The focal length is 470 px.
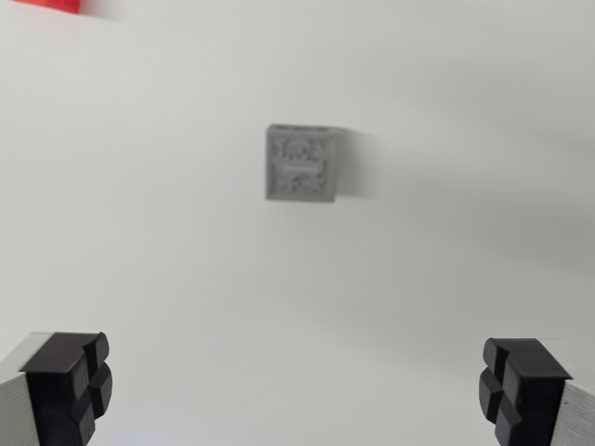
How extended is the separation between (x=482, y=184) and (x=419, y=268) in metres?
0.09

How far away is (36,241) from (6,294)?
6.3 centimetres

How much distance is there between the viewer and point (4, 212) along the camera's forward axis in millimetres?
419

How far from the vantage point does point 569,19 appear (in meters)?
0.37

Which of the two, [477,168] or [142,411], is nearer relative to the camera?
[477,168]

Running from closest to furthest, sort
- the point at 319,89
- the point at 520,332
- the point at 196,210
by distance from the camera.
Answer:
the point at 319,89 → the point at 196,210 → the point at 520,332

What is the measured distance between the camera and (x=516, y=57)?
0.38 m

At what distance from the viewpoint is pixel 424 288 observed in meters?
0.44

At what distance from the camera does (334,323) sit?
1.464ft

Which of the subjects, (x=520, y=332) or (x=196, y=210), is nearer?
(x=196, y=210)

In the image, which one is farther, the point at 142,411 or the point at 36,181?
the point at 142,411

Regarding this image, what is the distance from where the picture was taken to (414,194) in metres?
0.41

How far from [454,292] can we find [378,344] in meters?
0.09

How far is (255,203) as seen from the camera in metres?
0.41

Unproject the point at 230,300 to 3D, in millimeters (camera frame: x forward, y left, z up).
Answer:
(441, 70, -71)

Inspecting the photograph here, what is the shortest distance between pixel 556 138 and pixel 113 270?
1.326 feet

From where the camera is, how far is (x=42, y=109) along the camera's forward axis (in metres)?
0.39

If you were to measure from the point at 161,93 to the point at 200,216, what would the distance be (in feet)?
0.35

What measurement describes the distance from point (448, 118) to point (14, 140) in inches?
14.42

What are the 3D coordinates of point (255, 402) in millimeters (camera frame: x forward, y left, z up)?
(470, 50, -178)

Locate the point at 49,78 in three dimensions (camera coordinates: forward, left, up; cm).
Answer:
(38.8, 20.9, 12.0)

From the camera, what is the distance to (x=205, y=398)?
469mm

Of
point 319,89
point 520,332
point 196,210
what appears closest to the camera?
point 319,89
